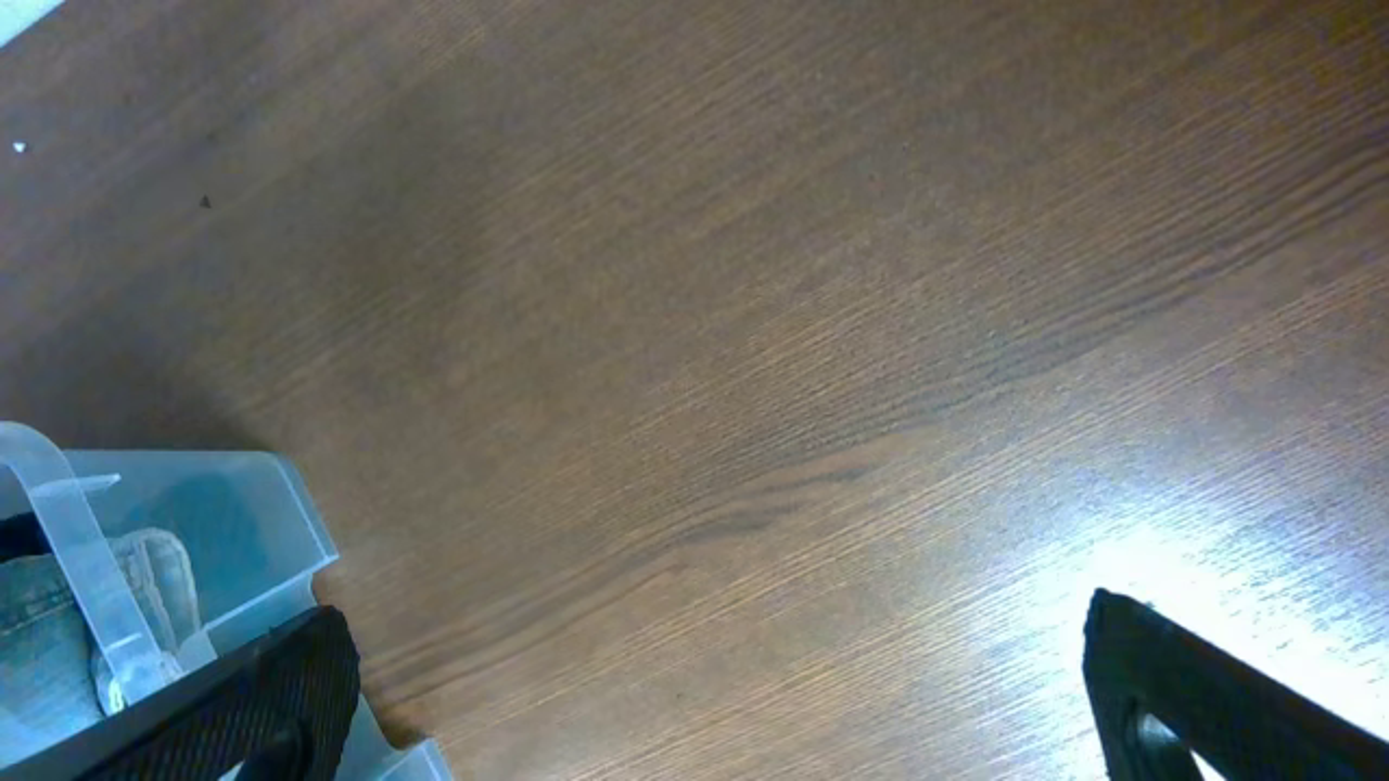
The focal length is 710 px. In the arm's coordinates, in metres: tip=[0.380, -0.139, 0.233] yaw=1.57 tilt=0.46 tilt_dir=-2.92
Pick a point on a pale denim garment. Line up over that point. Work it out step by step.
Pale denim garment: at (40, 717)
Where the gripper would land: (746, 469)
Gap right in the picture: about -0.242 m
Gap up in the picture: about -0.079 m
Picture right, in the arm's axes = (cos(yaw), sin(yaw)) = (cos(1.57), sin(1.57)) = (0.001, 1.000)
Picture up, in the arm's axes = (-sin(yaw), cos(yaw)) = (-1.000, 0.001)
Move = gap right * picture right + gap up * picture up = -0.242 * (0.001, 1.000) + (-0.079) * (-1.000, 0.001) = (0.079, -0.242) m
Goal = tip + move = (0.380, -0.139) + (0.079, -0.242) = (0.459, -0.381) m
Distance to move = sqrt(0.079^2 + (-0.242)^2) = 0.255 m
Already lined up (within 0.02 m)? 0.255 >= 0.02, so no
